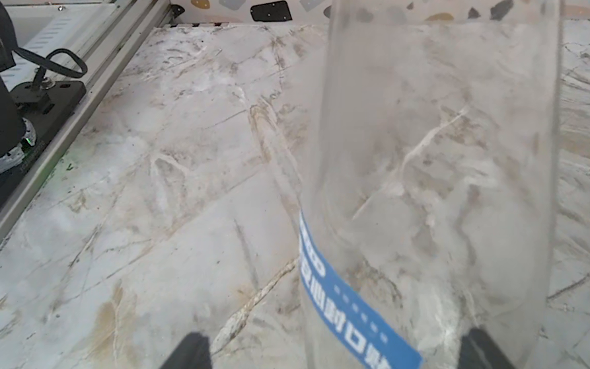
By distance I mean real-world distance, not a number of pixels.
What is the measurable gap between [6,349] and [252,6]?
465 millimetres

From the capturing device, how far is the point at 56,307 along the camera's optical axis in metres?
0.303

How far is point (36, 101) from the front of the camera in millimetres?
423

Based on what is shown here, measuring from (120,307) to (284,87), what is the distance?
9.15 inches

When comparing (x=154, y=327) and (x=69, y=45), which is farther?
(x=69, y=45)

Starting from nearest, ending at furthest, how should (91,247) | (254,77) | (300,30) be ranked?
1. (91,247)
2. (254,77)
3. (300,30)

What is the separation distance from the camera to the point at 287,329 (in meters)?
0.276

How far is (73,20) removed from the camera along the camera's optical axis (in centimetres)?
57.2

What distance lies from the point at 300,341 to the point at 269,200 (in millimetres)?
104

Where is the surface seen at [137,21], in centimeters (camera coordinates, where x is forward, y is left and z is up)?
(56.7, 20.1, 19.7)

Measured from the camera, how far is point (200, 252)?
317mm

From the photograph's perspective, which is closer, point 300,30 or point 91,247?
point 91,247

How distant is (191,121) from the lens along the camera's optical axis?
0.415m

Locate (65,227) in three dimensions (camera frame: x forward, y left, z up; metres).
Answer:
(0.345, 0.162, -0.025)

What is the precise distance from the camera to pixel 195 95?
0.443 metres

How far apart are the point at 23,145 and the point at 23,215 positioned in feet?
0.213

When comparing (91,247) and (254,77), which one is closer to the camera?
(91,247)

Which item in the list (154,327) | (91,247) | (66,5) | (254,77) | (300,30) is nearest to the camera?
(154,327)

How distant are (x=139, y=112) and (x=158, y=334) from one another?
219mm

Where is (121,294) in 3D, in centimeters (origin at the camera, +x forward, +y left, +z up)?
(30.3, 10.6, -6.1)

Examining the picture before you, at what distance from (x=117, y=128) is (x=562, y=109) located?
405 mm

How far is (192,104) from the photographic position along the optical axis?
1.425ft

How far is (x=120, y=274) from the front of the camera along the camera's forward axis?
31.3cm
